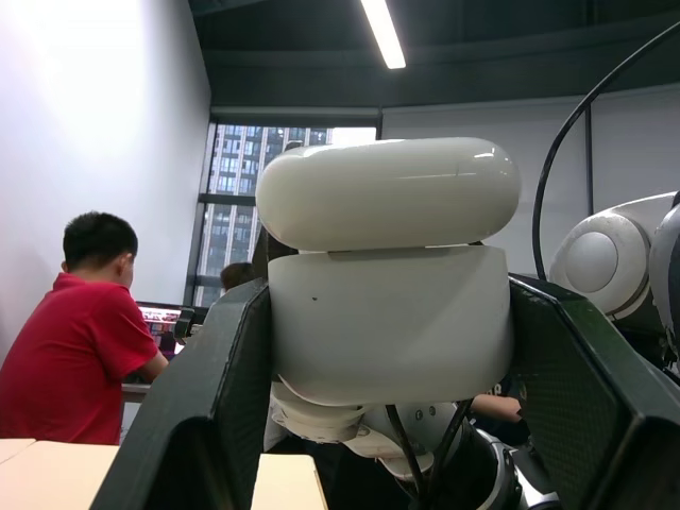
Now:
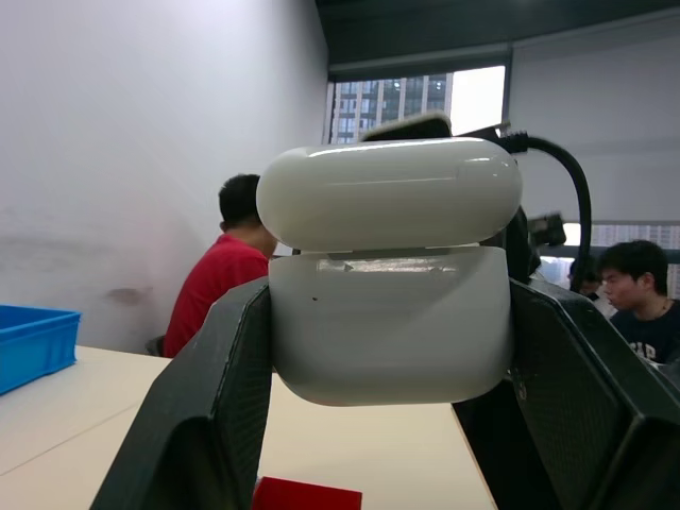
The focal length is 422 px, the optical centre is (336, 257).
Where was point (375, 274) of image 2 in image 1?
moved
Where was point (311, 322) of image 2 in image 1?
moved
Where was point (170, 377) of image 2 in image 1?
on the gripper
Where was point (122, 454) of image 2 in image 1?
on the gripper
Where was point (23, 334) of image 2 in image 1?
out of view
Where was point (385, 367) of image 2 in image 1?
moved
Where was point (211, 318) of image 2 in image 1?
on the gripper
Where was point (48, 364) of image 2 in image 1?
out of view
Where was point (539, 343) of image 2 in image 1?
on the gripper
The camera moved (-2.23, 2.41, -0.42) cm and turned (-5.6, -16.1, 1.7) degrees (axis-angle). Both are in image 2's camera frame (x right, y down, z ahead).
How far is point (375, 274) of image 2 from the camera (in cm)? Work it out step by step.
Match in image 1: it moved, so can't triangulate
Estimated depth ≈ 8.7 cm
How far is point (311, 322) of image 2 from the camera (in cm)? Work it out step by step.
Match in image 1: it moved, so can't triangulate
Estimated depth ≈ 8.7 cm
